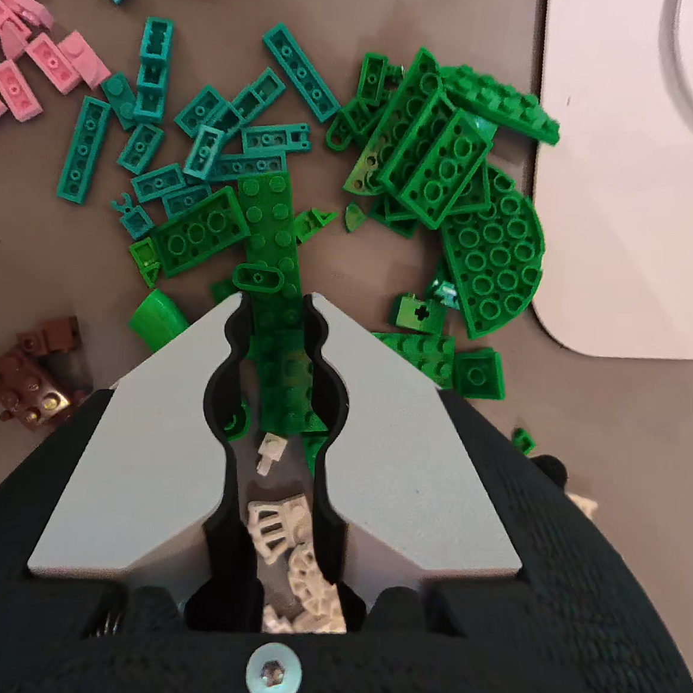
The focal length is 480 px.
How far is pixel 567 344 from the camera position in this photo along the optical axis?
0.184 m

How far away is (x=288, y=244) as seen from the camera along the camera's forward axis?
14.5cm

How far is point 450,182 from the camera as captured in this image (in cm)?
15.4

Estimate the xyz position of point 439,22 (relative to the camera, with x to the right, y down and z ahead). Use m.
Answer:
(0.029, -0.108, 0.165)

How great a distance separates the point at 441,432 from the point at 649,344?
0.137 metres

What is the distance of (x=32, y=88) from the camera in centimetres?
13.7

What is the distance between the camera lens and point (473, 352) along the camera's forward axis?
17.9 centimetres

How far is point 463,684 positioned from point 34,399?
0.460 ft

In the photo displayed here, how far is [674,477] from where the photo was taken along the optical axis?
20.4 cm

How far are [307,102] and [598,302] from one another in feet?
0.404

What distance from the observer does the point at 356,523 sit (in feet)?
0.232

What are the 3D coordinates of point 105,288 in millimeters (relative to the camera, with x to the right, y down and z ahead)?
(-81, -20, 149)

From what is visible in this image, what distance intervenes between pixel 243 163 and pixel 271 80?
2.7 cm

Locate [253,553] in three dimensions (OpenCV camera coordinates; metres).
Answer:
(-0.035, 0.074, 0.169)

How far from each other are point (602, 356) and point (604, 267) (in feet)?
0.104

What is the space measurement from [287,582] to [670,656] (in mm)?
135

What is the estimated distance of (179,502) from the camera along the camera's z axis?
0.070 metres

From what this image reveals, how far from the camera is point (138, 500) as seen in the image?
69 mm
